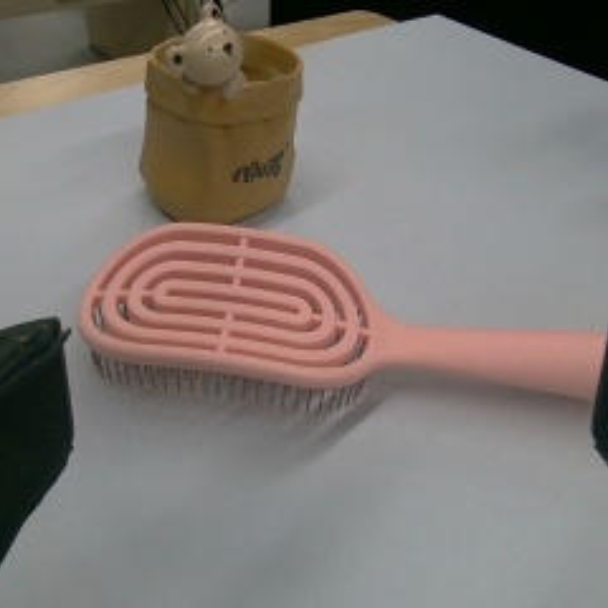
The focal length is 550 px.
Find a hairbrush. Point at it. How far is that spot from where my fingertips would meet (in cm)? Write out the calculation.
Where the fingertips would meet: at (321, 340), depth ~ 11.4 cm
Hairbrush: at (231, 312), depth ~ 20.6 cm
Forward = object depth - fingertip depth = 20.6 - 11.4 = 9.2 cm
Right of the fingertips ~ -2.5 cm
Down from the fingertips ~ -0.4 cm
Straight-line distance = sqrt(forward**2 + right**2 + down**2) = sqrt(9.2**2 + (-2.5)**2 + (-0.4)**2) = 9.5 cm
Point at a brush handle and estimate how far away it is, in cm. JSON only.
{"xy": [548, 361], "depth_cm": 21.7}
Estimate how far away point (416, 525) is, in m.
0.189
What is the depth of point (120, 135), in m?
0.358
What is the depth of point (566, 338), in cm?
22.1
